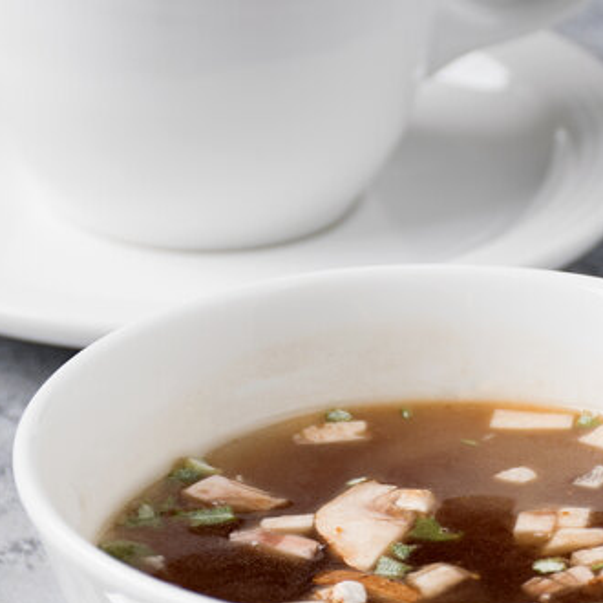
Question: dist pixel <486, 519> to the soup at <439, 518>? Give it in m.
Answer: 0.007 m.

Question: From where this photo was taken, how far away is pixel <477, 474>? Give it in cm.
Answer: 43.4 cm.

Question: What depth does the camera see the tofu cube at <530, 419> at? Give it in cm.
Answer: 44.9 cm.

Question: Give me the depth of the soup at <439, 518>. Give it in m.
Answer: 0.420 m.

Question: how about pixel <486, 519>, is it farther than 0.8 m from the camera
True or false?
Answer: False.

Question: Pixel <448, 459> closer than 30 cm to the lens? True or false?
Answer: False.

